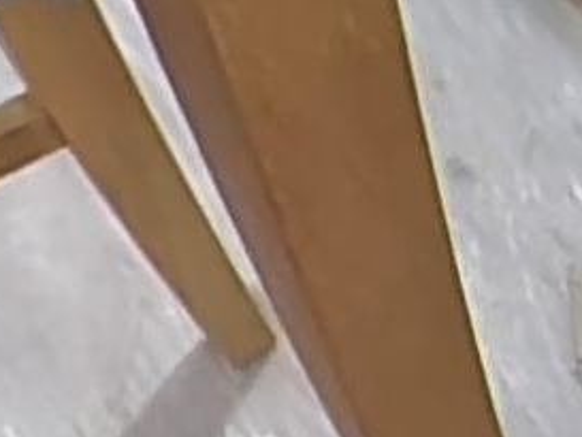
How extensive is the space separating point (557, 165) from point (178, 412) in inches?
11.18

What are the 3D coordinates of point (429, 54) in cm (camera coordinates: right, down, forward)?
(9.3, -11.0, 101.7)

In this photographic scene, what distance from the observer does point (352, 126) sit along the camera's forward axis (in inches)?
13.78

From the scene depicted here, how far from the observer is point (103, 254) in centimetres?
90.7

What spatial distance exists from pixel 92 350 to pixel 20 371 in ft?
0.14

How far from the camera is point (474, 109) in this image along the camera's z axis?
0.99 m

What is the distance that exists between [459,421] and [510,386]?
0.41 meters

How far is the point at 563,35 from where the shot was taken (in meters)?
0.99

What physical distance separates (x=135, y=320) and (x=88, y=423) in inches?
2.63

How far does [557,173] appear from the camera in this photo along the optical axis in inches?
37.00

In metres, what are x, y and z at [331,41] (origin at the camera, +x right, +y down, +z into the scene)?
(0.009, -0.038, 0.327)

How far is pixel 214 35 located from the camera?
1.006 ft

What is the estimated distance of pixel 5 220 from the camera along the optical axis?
921 millimetres

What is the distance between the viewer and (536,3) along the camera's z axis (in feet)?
3.31

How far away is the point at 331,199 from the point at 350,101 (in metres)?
0.03

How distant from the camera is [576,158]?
942 millimetres

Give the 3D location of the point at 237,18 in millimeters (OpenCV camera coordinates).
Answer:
(-11, -40, 307)
